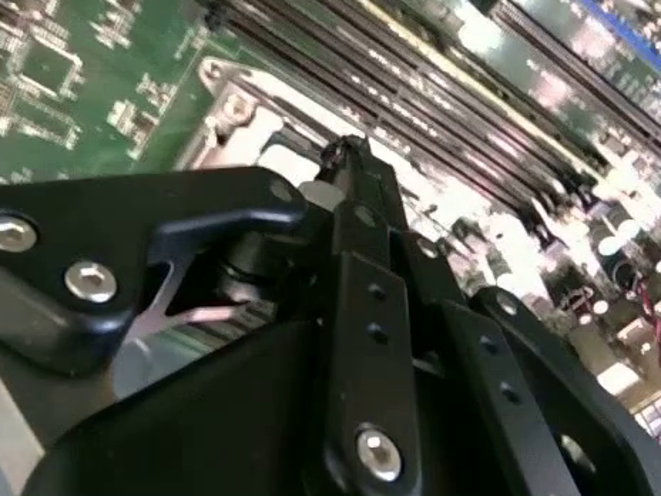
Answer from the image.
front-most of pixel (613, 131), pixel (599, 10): pixel (599, 10)
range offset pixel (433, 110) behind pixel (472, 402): 105 millimetres
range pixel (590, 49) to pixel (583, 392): 126 millimetres
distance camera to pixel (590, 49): 181 millimetres
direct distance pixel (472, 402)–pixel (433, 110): 127 millimetres
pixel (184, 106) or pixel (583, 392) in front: pixel (583, 392)
